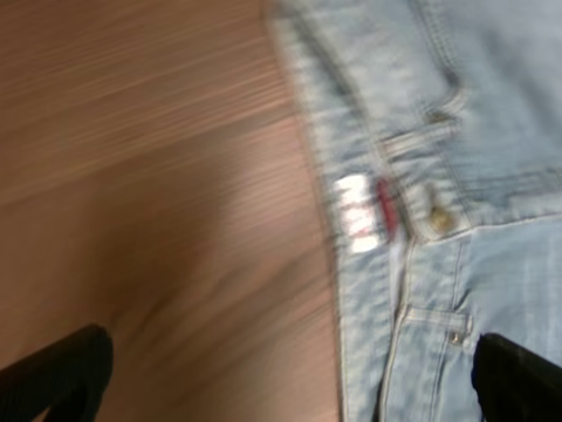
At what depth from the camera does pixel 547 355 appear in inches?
11.36

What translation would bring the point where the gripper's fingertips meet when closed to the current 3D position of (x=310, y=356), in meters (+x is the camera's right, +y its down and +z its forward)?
(0.019, 0.070, 0.174)

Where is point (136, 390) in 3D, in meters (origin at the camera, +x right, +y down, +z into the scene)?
(-0.097, 0.121, 0.258)

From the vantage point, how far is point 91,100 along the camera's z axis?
0.252 meters

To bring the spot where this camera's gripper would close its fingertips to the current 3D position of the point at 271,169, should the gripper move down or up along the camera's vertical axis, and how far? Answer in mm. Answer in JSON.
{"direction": "up", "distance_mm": 63}

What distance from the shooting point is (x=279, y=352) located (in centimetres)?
26.7

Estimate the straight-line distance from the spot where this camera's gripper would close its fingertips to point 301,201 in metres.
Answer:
0.177

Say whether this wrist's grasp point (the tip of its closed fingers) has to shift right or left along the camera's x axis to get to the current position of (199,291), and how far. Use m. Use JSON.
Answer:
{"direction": "left", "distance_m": 0.058}

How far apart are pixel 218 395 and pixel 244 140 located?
0.581ft

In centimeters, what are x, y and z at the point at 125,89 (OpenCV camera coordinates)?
(-10.2, -8.0, 25.4)

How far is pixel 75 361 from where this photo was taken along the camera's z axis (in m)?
0.082

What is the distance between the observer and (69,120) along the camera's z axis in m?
0.251

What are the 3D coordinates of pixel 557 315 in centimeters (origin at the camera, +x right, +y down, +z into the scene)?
(21.8, 8.3, 28.8)

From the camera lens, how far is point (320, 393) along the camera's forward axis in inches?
10.65

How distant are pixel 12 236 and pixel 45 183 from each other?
40 mm

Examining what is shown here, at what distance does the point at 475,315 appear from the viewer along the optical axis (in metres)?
0.280

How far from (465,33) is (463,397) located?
273mm

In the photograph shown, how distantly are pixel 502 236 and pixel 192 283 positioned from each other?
231 millimetres

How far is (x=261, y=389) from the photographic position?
266mm

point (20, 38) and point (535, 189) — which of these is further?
point (535, 189)

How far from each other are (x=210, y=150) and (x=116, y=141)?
0.061 meters

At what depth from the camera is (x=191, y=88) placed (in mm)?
258

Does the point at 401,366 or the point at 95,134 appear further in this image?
the point at 401,366

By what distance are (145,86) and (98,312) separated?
0.502 feet
